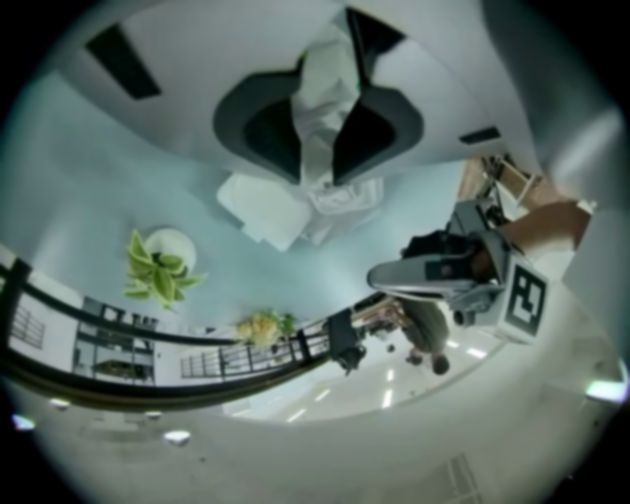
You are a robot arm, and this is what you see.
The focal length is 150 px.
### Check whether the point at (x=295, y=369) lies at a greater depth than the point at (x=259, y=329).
yes

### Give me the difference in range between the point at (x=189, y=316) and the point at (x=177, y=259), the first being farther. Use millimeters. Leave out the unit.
191

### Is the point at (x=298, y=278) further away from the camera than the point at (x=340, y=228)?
yes

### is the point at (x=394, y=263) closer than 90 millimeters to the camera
no

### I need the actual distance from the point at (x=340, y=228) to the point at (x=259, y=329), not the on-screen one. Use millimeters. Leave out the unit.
370

